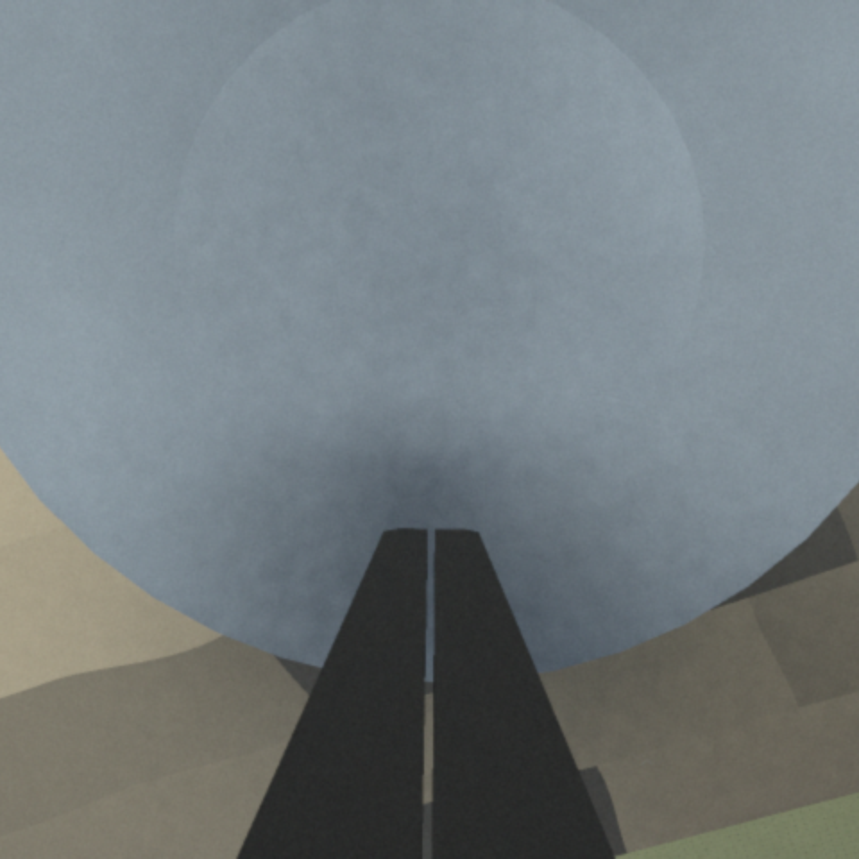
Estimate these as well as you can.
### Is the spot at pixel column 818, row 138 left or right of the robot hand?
Right, that's it.

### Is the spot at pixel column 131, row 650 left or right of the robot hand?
Left, that's it.

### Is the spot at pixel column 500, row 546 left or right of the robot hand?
Right, that's it.

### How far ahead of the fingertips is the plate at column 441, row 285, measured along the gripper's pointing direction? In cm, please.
Something like 6.6cm.

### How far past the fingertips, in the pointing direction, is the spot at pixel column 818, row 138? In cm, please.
I'd say 5.7cm.

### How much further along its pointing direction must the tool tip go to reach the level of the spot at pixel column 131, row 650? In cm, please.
7.2cm ahead.

